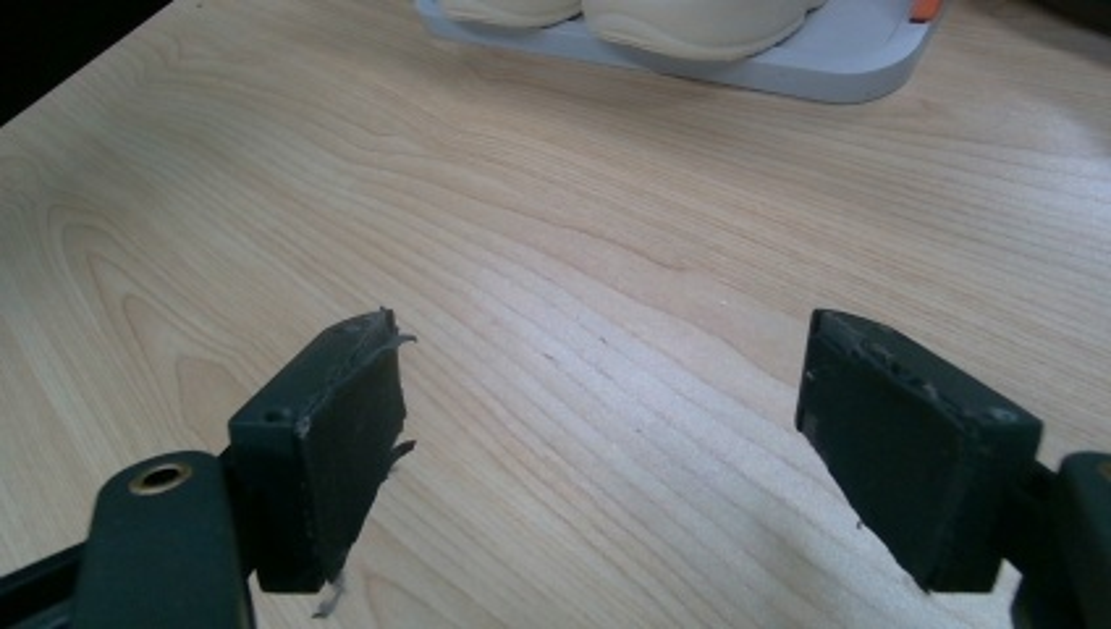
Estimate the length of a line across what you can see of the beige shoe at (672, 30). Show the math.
Physical span ~ 7.4 cm
Endpoints: (590, 30), (795, 30)
Span in pixels = 795 - 590 = 205 px
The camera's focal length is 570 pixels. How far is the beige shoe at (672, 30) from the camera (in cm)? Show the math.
Distance from the camera = focal length * physical span / span in pixels = 570 * 7.4 / 205 = 20.6 cm
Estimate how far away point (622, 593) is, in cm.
13.7
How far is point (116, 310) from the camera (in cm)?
24.9
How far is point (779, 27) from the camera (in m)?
0.199
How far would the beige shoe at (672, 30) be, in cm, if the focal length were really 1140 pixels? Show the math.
Distance from the camera = focal length * physical span / span in pixels = 1140 * 7.4 / 205 = 41.2 cm
